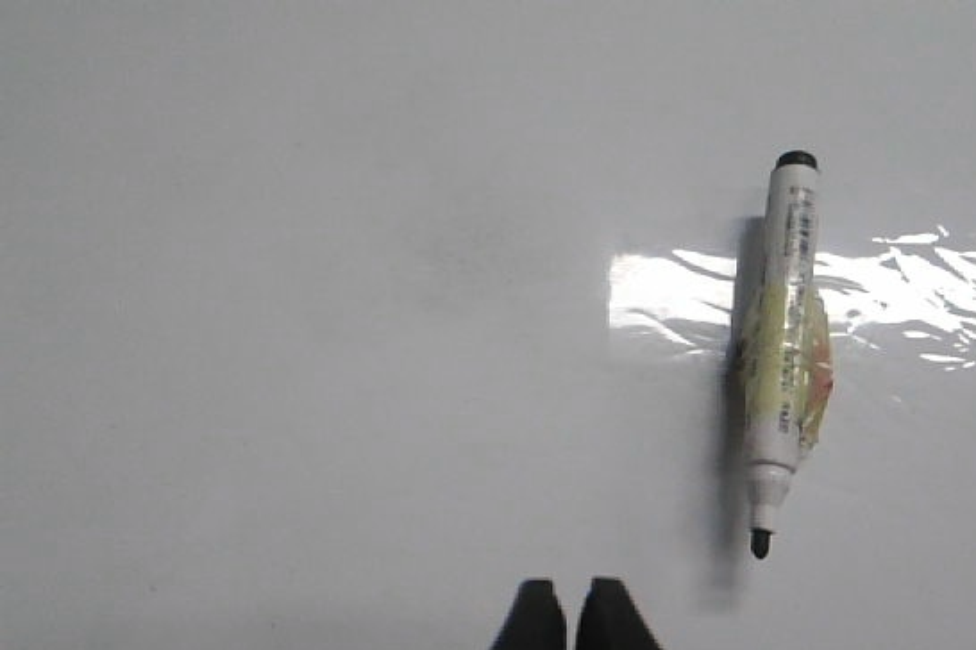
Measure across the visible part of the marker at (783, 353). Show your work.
Real size ≈ 2.5 cm
Opposite edges: (741, 356), (829, 351)
Size in the image = √((829 - 741)² + (356 - 351)²) = 88 px
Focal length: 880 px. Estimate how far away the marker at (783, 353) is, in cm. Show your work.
Distance from the camera = focal length · real size / size in the image = 880 · 2.5 / 88 = 25.0 cm
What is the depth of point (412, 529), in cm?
25.9
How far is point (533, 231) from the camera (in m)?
0.296
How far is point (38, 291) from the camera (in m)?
0.277
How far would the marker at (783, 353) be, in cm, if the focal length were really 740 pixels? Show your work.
Distance from the camera = focal length · real size / size in the image = 740 · 2.5 / 88 = 21.0 cm
